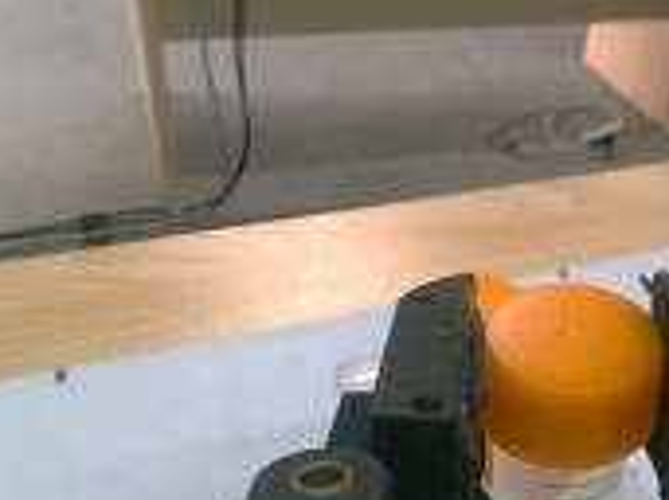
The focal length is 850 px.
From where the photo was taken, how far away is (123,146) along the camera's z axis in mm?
1864

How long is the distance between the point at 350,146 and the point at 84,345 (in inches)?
61.00

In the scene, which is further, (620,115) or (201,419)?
(620,115)

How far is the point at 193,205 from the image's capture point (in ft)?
5.483

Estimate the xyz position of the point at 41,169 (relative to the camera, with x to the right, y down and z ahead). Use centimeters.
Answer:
(-55.4, -14.8, 177.9)

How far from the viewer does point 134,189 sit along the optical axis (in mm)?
1718

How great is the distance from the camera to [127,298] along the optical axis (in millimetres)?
375

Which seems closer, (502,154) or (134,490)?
(134,490)

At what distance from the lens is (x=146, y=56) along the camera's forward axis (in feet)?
4.915

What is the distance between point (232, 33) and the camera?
4.785 feet

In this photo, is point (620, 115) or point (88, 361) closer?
point (88, 361)

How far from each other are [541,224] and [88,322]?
0.217 meters

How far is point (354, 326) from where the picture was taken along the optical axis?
327mm

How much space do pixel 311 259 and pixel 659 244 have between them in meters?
0.172

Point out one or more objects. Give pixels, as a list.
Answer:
- clear graduated tube [573,376]

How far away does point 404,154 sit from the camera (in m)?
1.853

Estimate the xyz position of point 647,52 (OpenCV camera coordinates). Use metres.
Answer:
(0.744, -0.472, 1.980)

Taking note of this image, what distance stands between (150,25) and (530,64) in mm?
1173
